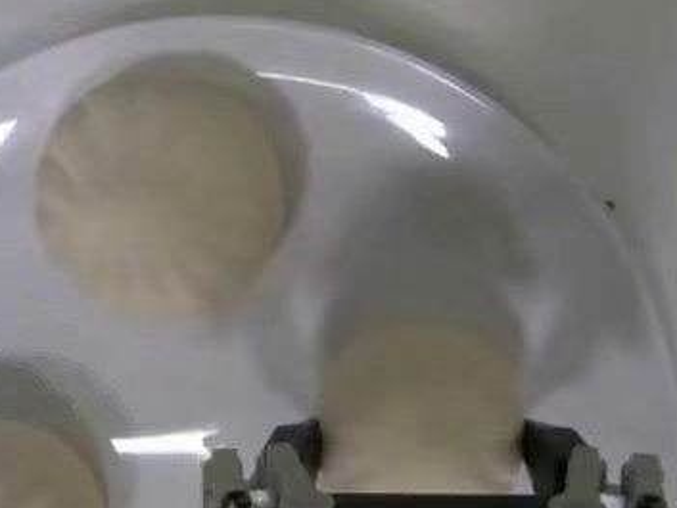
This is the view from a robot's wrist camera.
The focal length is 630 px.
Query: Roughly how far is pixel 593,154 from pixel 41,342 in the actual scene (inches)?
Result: Approximately 9 in.
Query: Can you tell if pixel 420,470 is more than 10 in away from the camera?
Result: No
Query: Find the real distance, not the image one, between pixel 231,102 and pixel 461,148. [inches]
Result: Around 3 in.
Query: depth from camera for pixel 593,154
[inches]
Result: Pixel 593,154 sits about 9 in away.
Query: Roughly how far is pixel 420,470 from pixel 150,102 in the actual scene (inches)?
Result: The distance is about 6 in.
